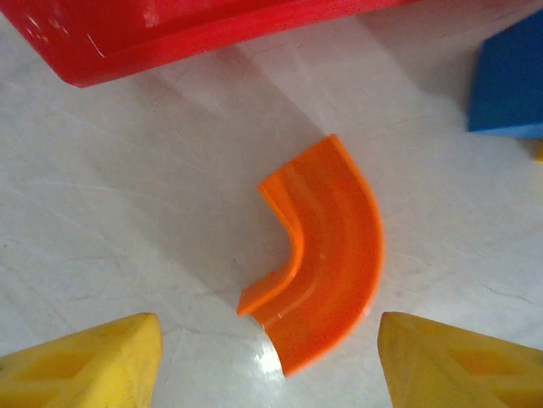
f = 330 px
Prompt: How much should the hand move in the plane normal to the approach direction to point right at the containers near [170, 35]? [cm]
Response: left by 2.7 and up by 7.4

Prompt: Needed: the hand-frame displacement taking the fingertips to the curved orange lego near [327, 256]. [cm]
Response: right by 2.1, up by 0.4 and forward by 3.0

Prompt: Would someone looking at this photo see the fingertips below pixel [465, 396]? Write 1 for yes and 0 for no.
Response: 0

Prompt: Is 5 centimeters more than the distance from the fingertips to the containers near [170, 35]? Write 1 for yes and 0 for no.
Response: 0

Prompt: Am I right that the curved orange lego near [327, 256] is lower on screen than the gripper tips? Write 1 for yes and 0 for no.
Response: 0

